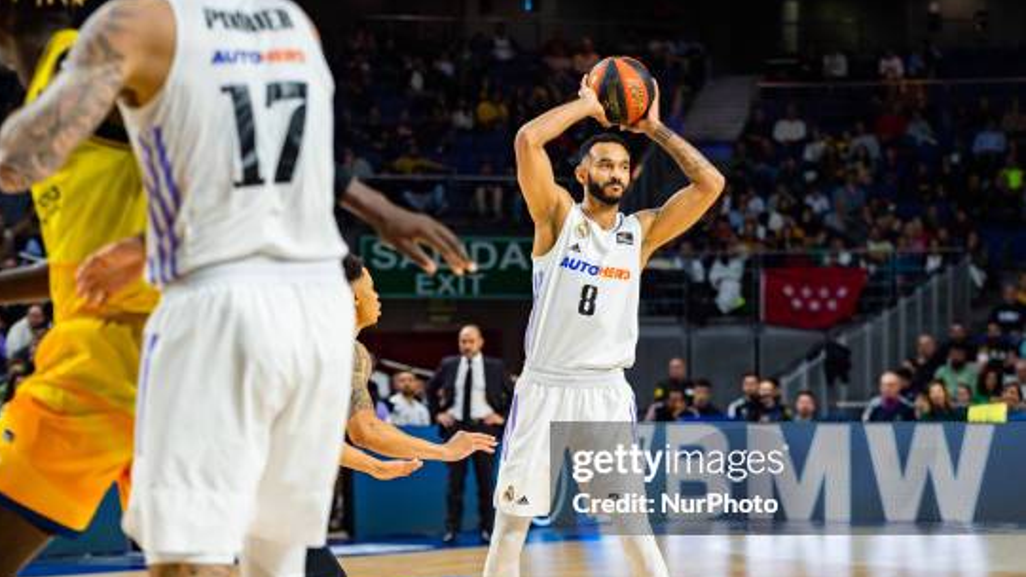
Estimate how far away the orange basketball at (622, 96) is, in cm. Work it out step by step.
Endpoints: (622, 55), (622, 126)
Real span ≈ 30.2 cm
Span in pixels = 126 - 55 = 71 px
Focal length ≈ 2030 px
Depth = focal length · real span / span in pixels = 2030 · 30.2 / 71 = 863.5 cm
